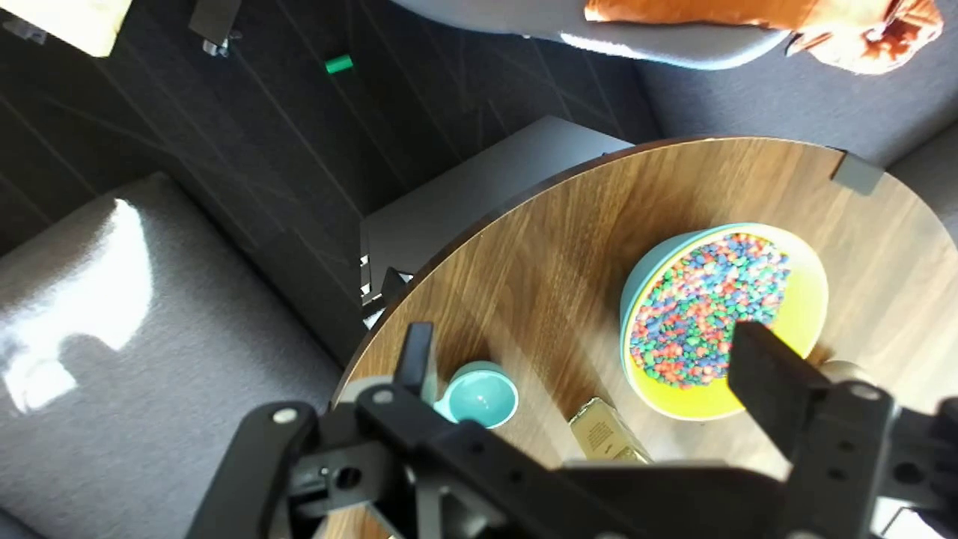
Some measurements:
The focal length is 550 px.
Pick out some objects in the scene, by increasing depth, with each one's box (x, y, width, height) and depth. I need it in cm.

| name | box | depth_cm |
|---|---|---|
| yellow and teal bowl | [620, 223, 208, 198] | 45.5 |
| teal measuring cup | [433, 361, 86, 67] | 47.5 |
| colorful candy | [629, 234, 161, 155] | 47.8 |
| gold cardboard box | [570, 397, 82, 67] | 49.4 |
| gray cushioned seat | [0, 177, 340, 362] | 103.4 |
| gray cushioned seat | [638, 0, 320, 165] | 121.8 |
| green tape piece | [325, 55, 28, 19] | 125.2 |

